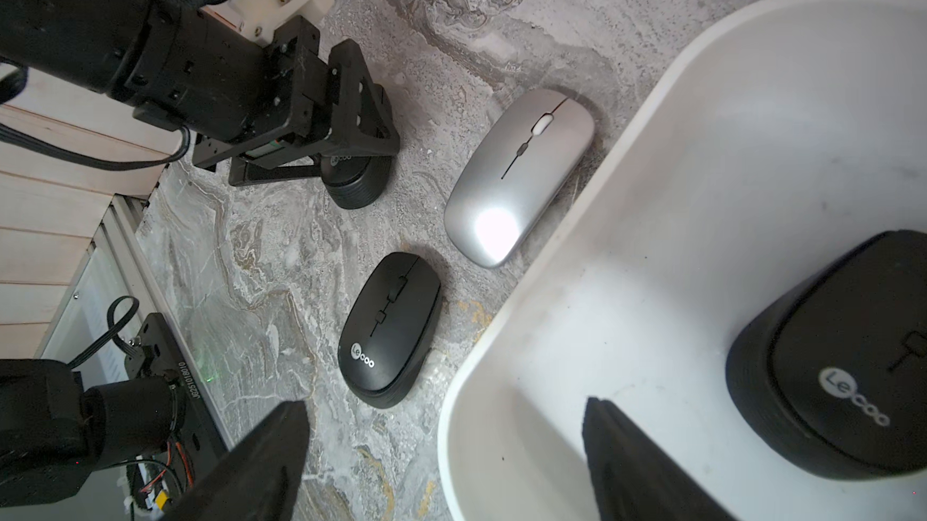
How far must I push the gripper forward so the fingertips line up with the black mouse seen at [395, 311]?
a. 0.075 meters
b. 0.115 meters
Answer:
b.
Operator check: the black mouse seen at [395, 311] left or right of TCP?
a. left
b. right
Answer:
a.
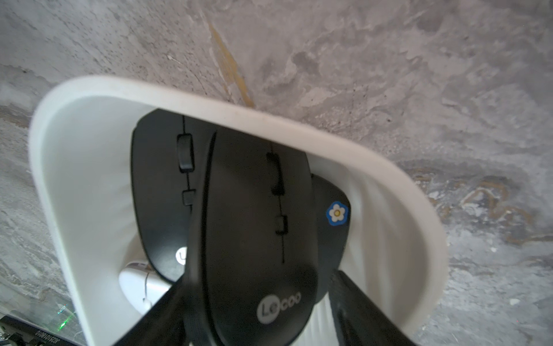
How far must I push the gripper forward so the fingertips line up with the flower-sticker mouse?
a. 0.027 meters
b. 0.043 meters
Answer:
a.
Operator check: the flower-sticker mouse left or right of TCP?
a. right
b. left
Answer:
a.
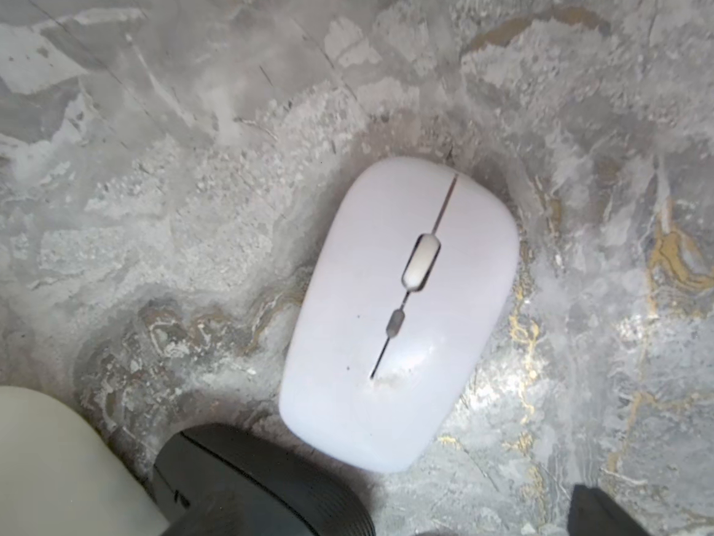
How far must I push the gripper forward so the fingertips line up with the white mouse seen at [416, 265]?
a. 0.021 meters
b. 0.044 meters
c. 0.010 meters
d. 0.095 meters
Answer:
b.
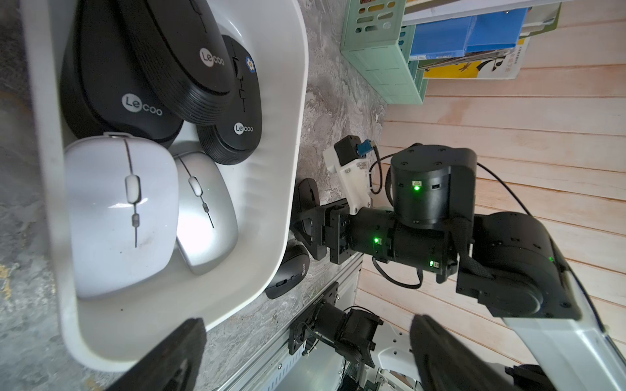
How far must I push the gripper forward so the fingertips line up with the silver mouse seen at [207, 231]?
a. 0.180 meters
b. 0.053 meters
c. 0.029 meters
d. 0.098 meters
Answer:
d.
